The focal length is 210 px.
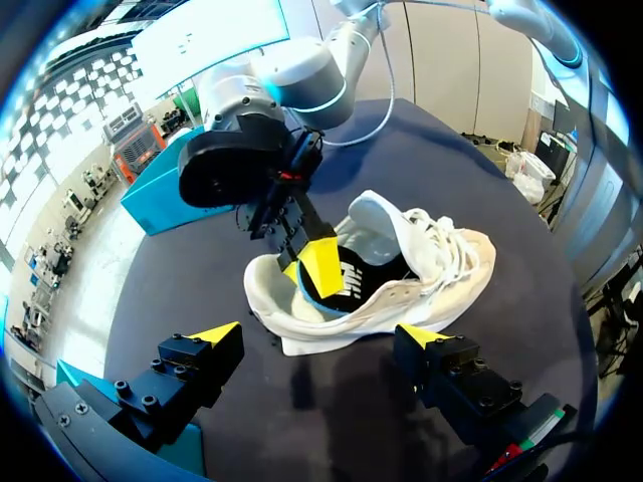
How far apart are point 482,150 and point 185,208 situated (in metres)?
2.787

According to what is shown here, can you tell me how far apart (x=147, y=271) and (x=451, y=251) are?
561mm

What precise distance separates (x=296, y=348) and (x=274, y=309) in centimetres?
8.2

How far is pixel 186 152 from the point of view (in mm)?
128

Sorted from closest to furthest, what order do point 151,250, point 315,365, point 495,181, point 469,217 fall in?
point 315,365
point 469,217
point 495,181
point 151,250

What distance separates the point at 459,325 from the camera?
20.1 centimetres

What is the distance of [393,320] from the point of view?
172mm

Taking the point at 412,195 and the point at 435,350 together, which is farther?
the point at 412,195

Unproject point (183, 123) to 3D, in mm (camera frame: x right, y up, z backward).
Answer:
(-4199, 3807, -4751)

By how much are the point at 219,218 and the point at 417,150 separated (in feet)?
1.607

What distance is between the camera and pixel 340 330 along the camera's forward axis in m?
0.154

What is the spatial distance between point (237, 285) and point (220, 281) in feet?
0.121

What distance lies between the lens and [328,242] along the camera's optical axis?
5.72 inches

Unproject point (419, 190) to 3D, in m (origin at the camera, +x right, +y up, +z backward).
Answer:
(0.186, 0.104, -0.355)

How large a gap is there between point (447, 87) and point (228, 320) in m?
2.541

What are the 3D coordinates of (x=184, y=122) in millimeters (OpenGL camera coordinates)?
(-4171, 3841, -4756)

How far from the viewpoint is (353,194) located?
37.8 centimetres

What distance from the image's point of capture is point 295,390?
19.8 cm

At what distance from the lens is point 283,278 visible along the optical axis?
19.2 cm

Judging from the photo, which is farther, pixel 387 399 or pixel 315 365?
pixel 315 365

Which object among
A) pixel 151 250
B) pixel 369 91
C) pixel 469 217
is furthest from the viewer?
pixel 369 91

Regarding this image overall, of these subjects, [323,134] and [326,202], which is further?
[326,202]

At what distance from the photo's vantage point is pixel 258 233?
0.707 ft
